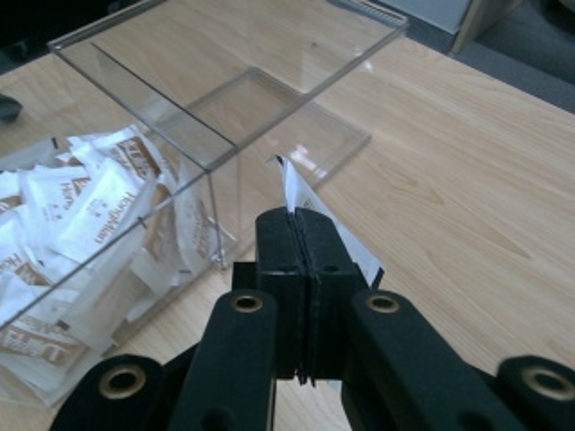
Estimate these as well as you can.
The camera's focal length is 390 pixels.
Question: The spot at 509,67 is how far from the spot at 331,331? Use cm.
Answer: Roughly 173.5 cm.

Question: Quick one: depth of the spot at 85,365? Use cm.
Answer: Roughly 22.2 cm.

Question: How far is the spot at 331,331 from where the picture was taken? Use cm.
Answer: Roughly 8.1 cm.

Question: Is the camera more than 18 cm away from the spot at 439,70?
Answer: Yes.

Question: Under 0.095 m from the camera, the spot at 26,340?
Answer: No.

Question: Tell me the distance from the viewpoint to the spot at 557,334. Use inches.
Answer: Roughly 10.6 in.

